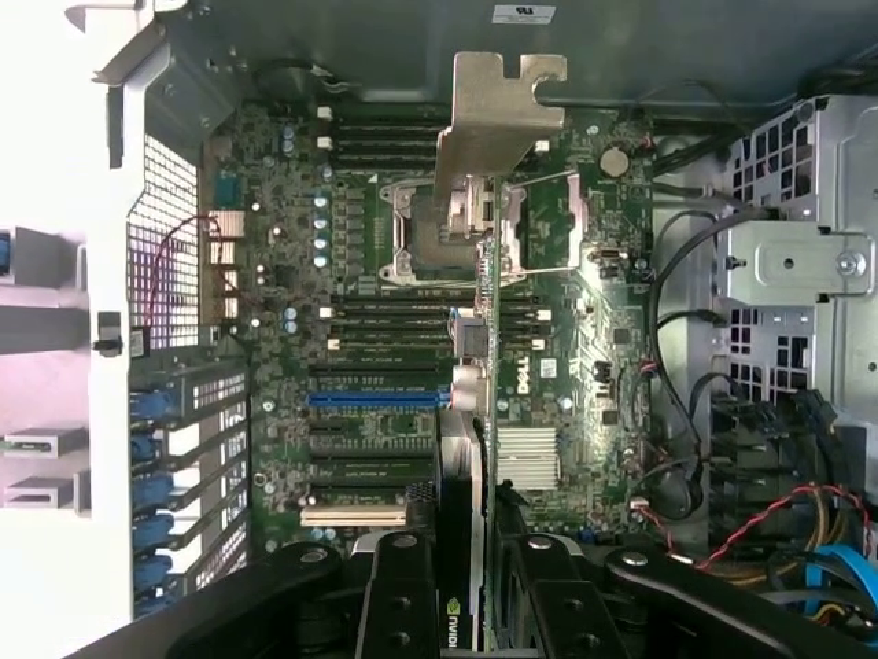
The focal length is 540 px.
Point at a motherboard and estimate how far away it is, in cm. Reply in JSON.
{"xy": [351, 288], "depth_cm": 37.9}
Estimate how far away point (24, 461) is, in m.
0.384
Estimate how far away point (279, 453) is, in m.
0.382
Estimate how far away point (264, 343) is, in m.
0.379
